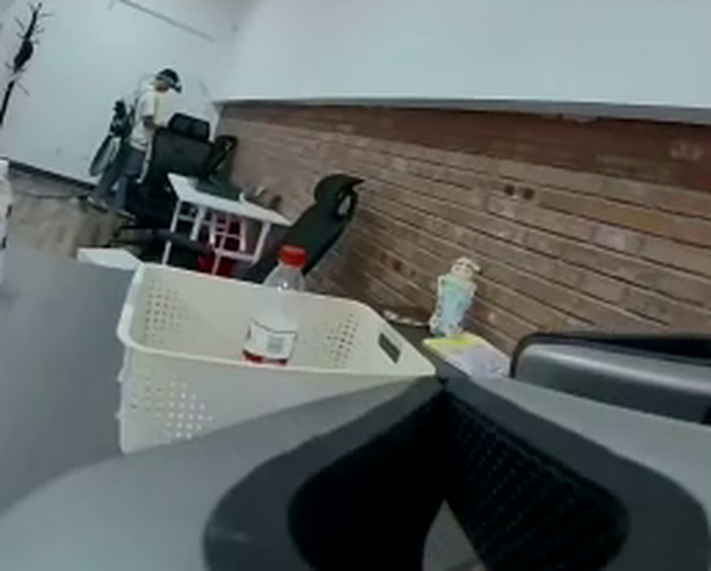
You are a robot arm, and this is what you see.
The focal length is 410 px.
- I need to know: is the spot at pixel x=271, y=224 over 600 cm from the camera? True or false?
- false
- How far away does the spot at pixel x=434, y=291 sit from the point where this was shot? (Unit: cm) Tell me briefly.
- Somewhere near 135 cm.
- Say which is nearer to the lens: the spot at pixel x=191, y=147 or the spot at pixel x=155, y=268. Tell me briefly.
- The closer one is the spot at pixel x=155, y=268.
